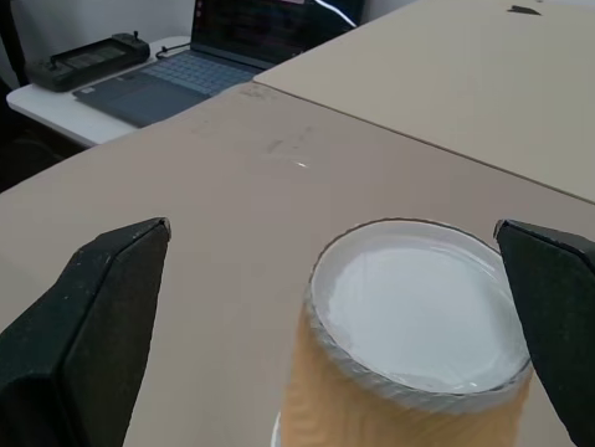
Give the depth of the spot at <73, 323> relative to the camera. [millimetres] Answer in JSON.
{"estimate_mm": 63}
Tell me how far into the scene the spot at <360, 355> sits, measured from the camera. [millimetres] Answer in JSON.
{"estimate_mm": 98}
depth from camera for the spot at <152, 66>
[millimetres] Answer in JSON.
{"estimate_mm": 787}
